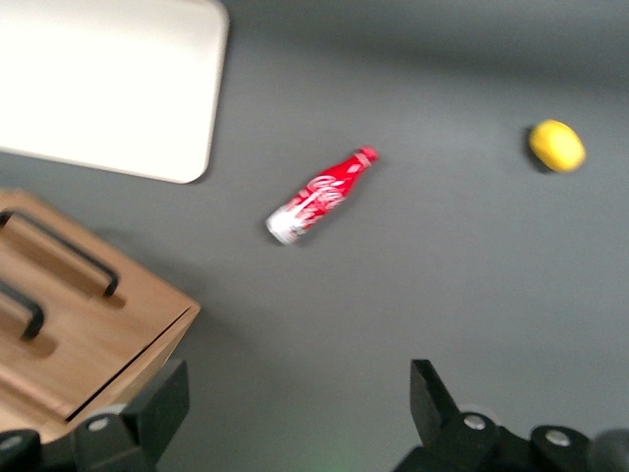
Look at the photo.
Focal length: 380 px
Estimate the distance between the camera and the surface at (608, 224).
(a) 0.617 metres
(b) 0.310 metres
a

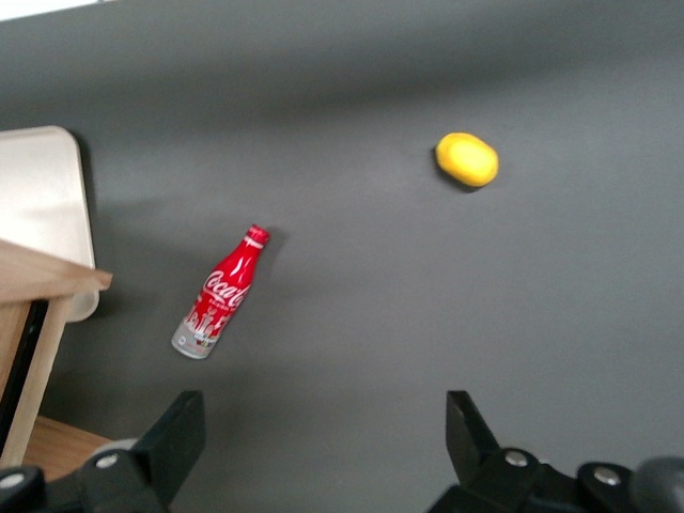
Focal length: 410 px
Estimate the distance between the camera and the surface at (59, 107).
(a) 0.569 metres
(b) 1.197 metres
a

